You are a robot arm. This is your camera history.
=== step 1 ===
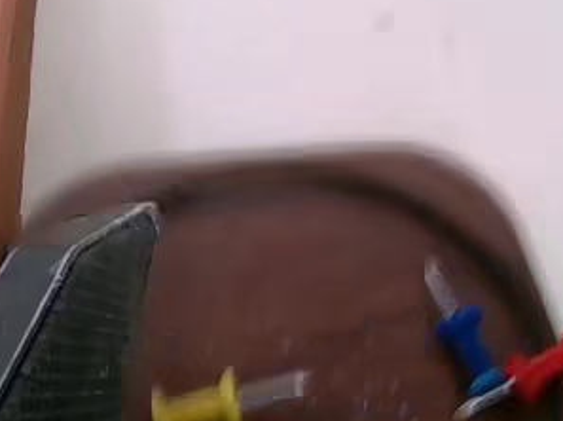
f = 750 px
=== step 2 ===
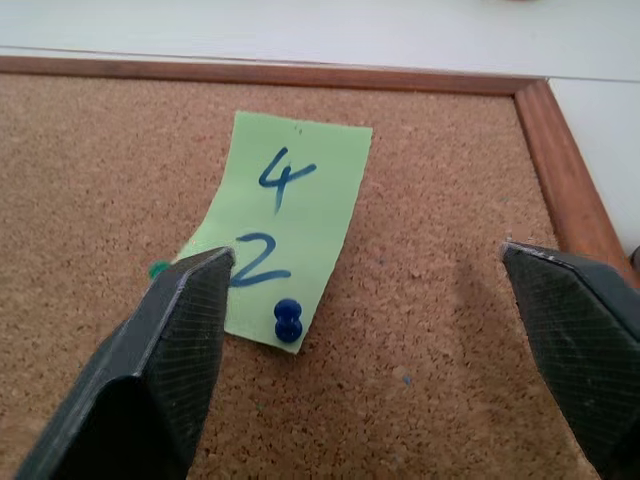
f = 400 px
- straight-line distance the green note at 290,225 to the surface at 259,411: 59 mm
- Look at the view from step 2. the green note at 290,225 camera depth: 133 mm
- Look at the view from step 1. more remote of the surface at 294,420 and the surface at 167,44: the surface at 167,44
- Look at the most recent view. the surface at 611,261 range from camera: 120 mm
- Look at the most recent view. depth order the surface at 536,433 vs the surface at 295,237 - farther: the surface at 295,237
